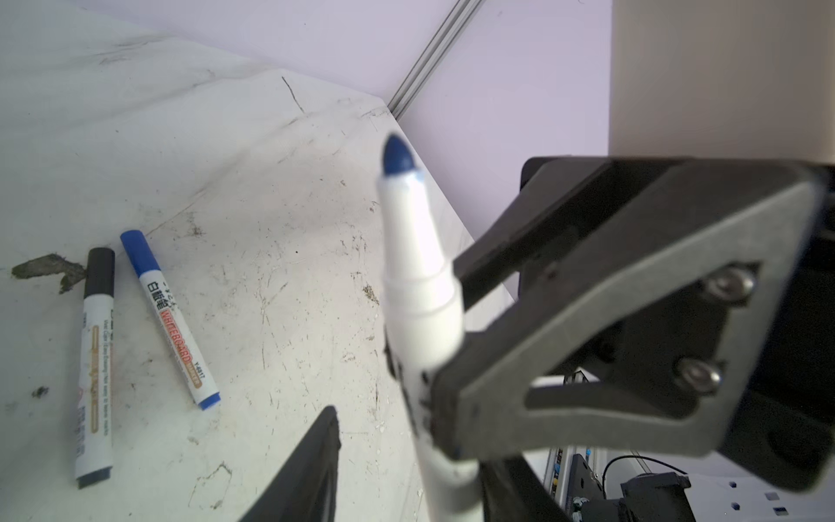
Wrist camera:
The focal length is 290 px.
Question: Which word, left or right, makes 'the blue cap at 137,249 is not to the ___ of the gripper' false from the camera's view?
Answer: left

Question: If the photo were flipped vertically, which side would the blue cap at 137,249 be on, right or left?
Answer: left

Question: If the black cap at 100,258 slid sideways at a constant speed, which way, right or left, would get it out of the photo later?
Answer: right

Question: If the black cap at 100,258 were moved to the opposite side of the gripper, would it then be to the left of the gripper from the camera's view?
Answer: no

